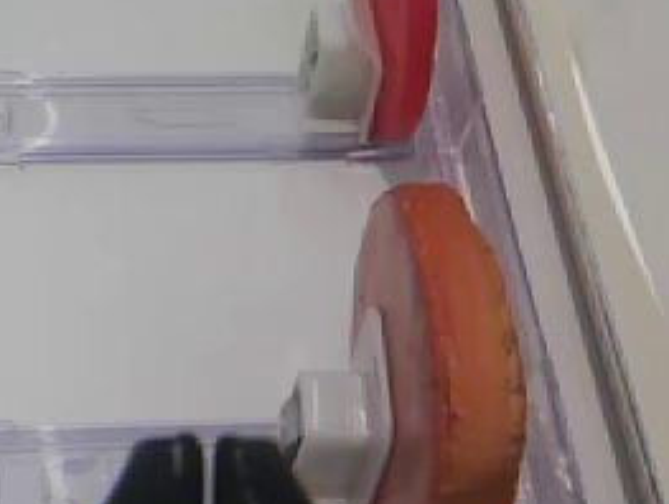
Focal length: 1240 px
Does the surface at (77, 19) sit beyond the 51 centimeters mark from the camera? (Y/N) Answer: N.
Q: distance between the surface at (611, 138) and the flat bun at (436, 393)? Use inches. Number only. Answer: 6.8
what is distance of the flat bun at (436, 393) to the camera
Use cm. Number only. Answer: 24.3
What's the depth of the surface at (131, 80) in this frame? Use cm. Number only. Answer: 39.1
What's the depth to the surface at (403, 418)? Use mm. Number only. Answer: 267
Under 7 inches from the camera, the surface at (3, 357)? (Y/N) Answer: N.
